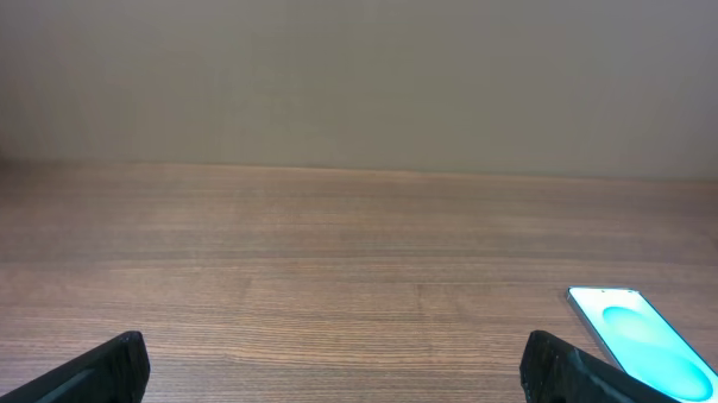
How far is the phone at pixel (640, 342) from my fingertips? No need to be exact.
Approx. 343mm.
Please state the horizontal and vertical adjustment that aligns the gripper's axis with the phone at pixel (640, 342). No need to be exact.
Right 251mm and down 163mm.
